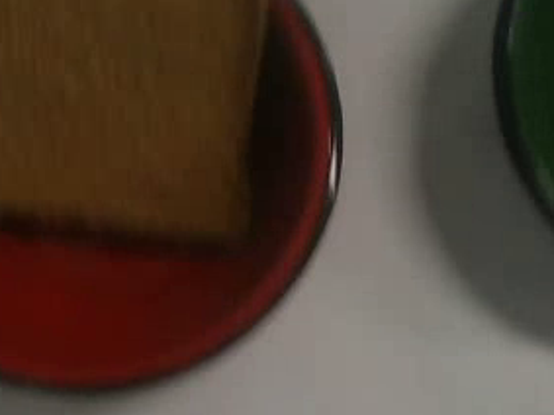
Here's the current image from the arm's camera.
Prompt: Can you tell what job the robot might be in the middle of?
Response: Possibly moving an item between dishes

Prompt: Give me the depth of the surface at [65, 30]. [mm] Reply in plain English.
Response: The camera sees the surface at [65, 30] at a depth of 382 millimeters.

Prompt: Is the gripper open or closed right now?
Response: I can't tell, because no gripper fingers are visible in the photo.

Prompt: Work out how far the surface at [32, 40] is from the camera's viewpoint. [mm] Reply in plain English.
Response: In camera coordinates, the surface at [32, 40] has a depth of 381 millimeters.

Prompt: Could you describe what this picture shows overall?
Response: A shiny red dish with a dark rim sits on a pale surface, and a flat brown piece that looks like a slice of bread is over it. On the right, part of a green dish with a dark rim peeks into view. The picture is dim and a bit blurry, with soft shadows on the surface.

